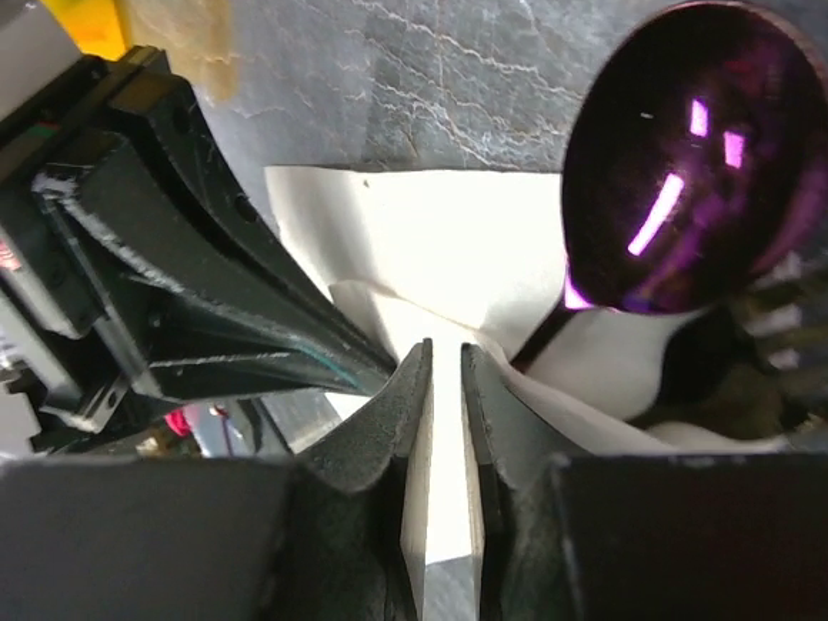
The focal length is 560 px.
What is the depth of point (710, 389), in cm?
10.1
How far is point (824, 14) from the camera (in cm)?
7.0
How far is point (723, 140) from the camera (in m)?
0.077
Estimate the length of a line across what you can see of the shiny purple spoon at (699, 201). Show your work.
True size ≈ 4.0 cm
Edges: (564, 168), (810, 229)
Size in the image = sqrt((810 - 564)^2 + (229 - 168)^2) = 253 px
